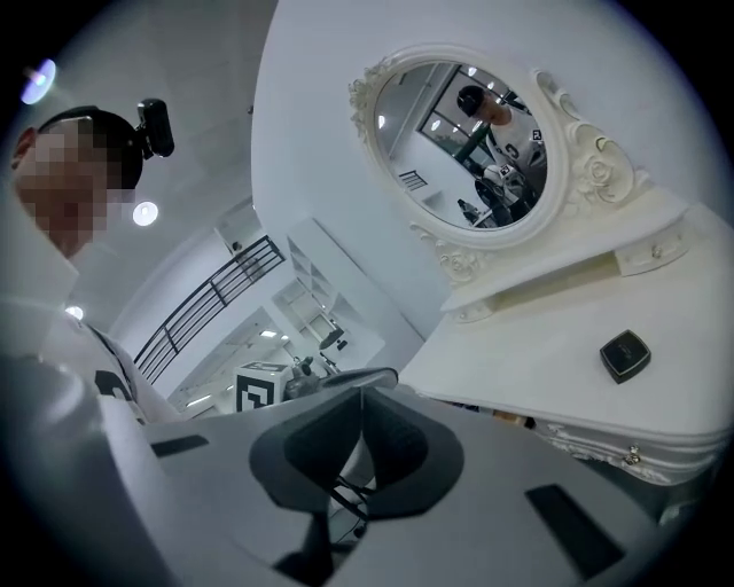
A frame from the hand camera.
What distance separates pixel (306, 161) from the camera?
0.8m
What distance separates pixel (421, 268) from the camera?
0.8m
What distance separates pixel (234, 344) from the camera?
3.4m
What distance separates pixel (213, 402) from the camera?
3.7m
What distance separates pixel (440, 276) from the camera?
0.8m
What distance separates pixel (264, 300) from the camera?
3.1m
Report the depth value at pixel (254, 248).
3.4m
